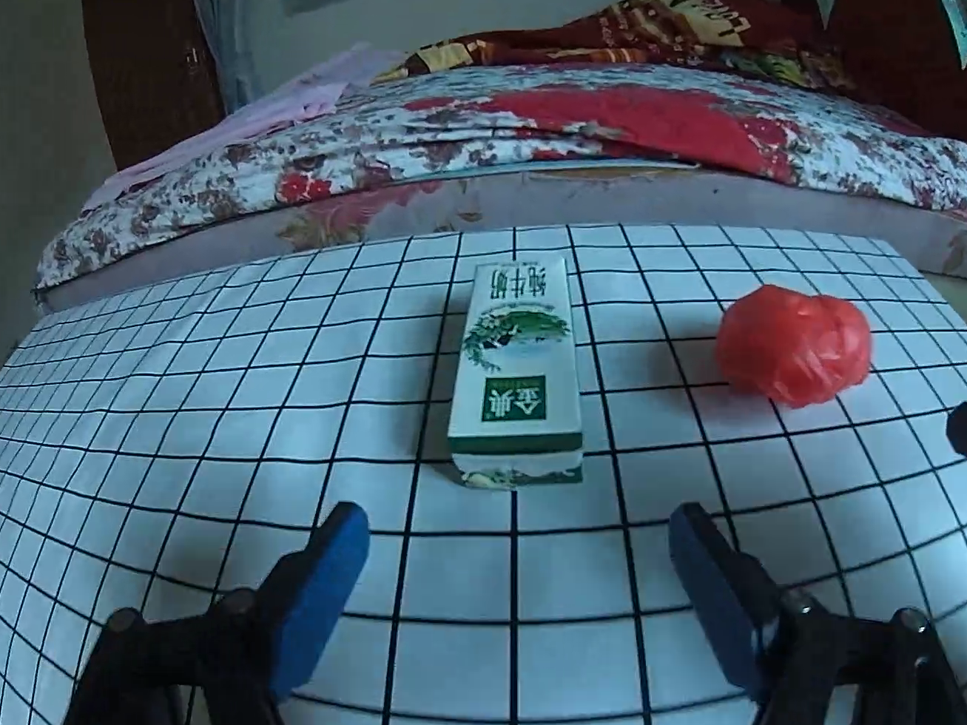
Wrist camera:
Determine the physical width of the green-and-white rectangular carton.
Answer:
50 millimetres
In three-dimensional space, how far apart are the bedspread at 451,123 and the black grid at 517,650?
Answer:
427 millimetres
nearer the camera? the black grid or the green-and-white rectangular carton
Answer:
The black grid
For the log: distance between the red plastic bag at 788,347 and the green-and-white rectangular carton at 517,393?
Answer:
123 millimetres
